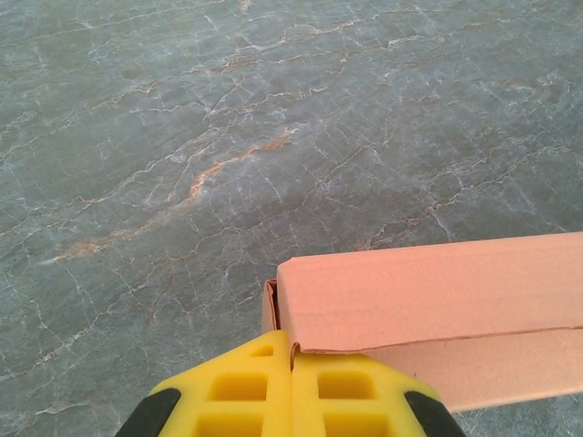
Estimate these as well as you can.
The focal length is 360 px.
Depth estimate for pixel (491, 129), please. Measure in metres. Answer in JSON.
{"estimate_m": 0.277}

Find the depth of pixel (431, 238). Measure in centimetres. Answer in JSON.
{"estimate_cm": 22.9}

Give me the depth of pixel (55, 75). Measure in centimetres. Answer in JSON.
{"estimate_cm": 27.2}

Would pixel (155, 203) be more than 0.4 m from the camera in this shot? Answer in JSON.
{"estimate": false}

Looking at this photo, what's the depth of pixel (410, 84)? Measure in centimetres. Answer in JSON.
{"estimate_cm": 29.4}

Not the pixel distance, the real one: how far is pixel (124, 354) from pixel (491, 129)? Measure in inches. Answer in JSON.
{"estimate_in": 11.7}

